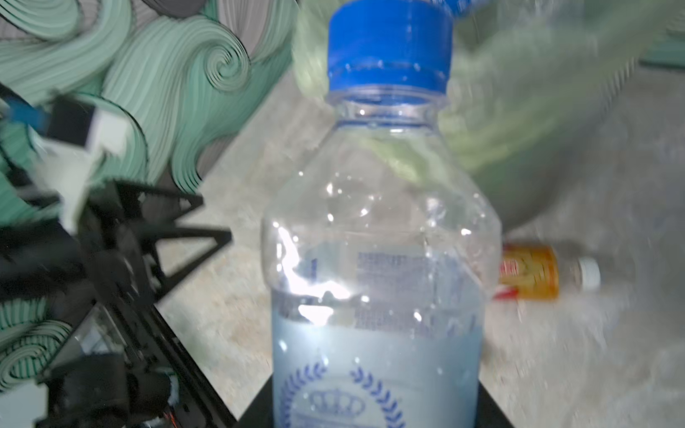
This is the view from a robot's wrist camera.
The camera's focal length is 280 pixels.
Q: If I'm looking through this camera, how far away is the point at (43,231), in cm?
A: 23.5
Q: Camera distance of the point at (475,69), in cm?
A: 13.0
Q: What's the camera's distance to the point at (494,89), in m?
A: 0.129
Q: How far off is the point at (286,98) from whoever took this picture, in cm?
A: 66.9
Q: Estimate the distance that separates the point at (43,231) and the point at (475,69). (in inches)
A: 12.4
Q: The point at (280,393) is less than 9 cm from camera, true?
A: yes
